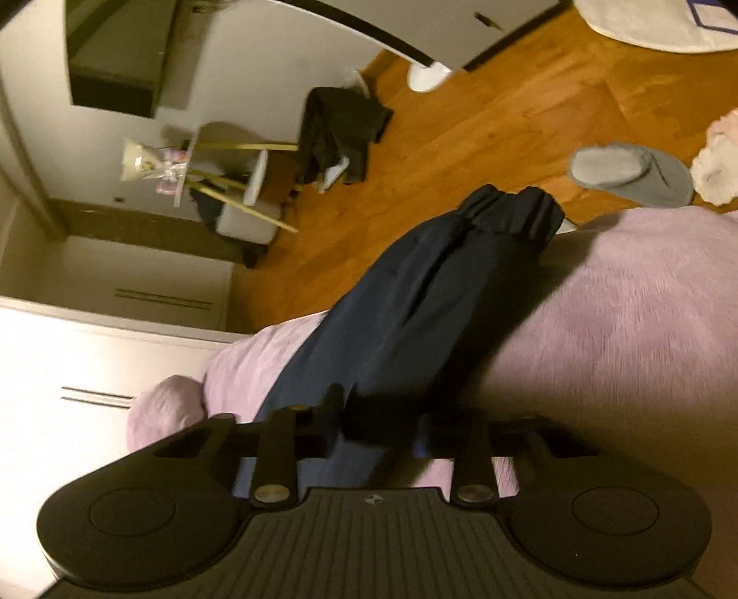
Give me the direct distance from the gathered cuff @ (512,214) to the pink plush bedspread @ (623,332). [centimeters] Answer in a sentence.

The distance is about 6.4 cm.

What's the z-distance of the wooden floor @ (508,120) from the camera (centimeters)? Tell me briefly.

Roughly 77.3 cm from the viewpoint.

Please tell me whether the gathered cuff @ (512,214) or the pink plush bedspread @ (623,332) is farther from the camera. Tell me briefly.

The gathered cuff.

Quick check: how far is the point at (633,343) from the wooden floor @ (508,120) (centimeters)? Answer in a sentence.

It comes to 90.6 cm.

Depth ordering question: the point at (405,167) in front of the point at (332,205) relative to the camera? Yes or no?

yes

Compare the depth of the point at (276,176) and the point at (639,444). Which is farther? Answer in a sentence.

The farther one is the point at (276,176).

